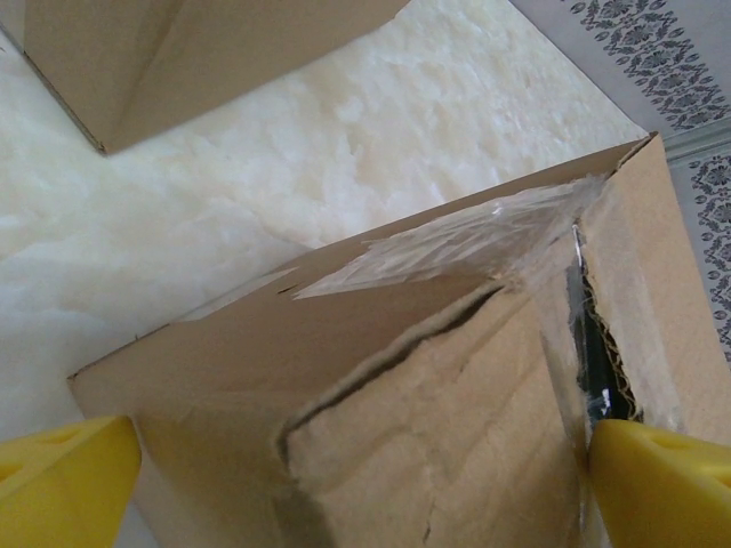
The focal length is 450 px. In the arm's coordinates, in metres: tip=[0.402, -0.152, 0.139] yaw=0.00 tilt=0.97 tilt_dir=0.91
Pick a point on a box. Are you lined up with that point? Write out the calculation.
Box: at (382, 411)
Going straight down, the gripper lands at: (361, 441)
Gap right in the image ≈ -0.025 m (measured parallel to the ground, though from here the point appears right of the landing spot)
Gap up in the image ≈ 0.008 m
Image right, in the arm's axes = (cos(yaw), sin(yaw)) = (cos(0.00), sin(0.00)) = (1.000, 0.000)
Image up, in the arm's axes = (-sin(yaw), cos(yaw)) = (0.000, 1.000)
Move = gap right · image right + gap up · image up = -0.025 · (1.000, 0.000) + 0.008 · (0.000, 1.000) = (-0.025, 0.008) m
Target = tip + move = (0.402, -0.152) + (-0.025, 0.008) = (0.377, -0.144) m
Distance to move = √((-0.025)² + 0.008²) = 0.026 m
Lined up (within 0.02 m)? 0.026 ≥ 0.02, so no
